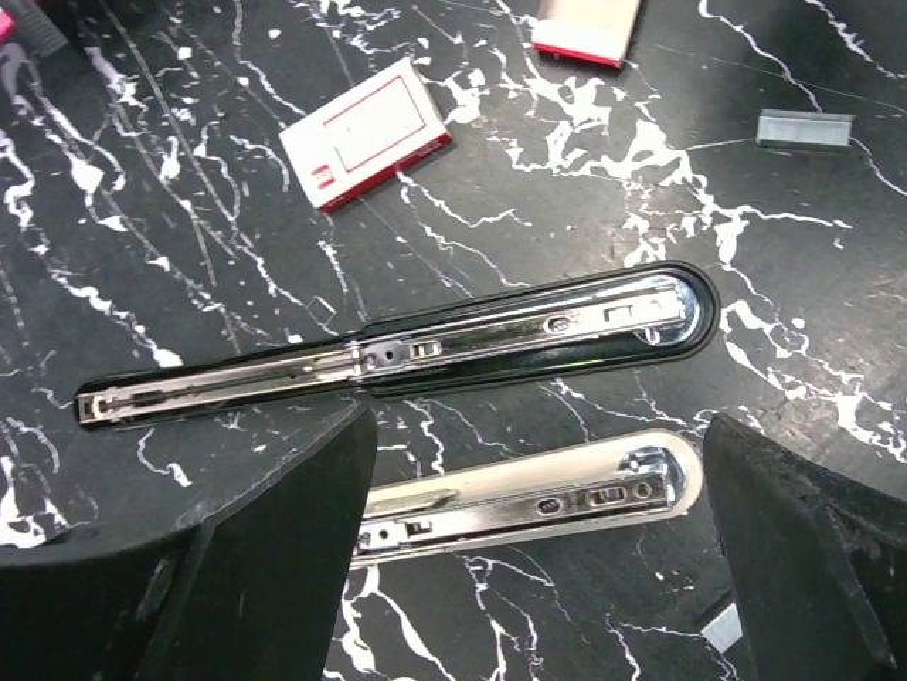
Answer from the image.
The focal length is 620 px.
Q: How far left or right of the fingertips is the stapler at column 394, row 348 (m)?
A: Just about 0.059 m left.
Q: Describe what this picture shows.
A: A gripper's dark fingers reach over a black marble-patterned surface where two staplers, one black and one beige, lie on their sides or backs near small red-and-white boxes and strips of staples.
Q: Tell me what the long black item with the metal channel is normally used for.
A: It is a stapler, normally used to fasten sheets of paper together with staples.
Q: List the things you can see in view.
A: A black stapler, a beige stapler, small red-and-white boxes, strips of staples, and two dark gripper fingers.
